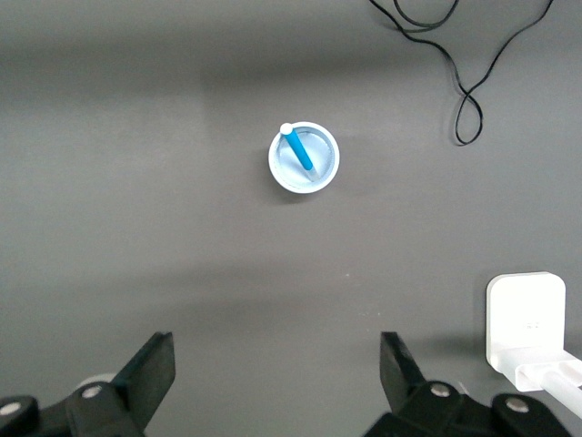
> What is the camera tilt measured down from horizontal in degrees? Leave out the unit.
81
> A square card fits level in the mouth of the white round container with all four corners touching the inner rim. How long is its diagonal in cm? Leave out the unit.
8.1
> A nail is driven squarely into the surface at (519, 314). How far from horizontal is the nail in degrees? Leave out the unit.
89
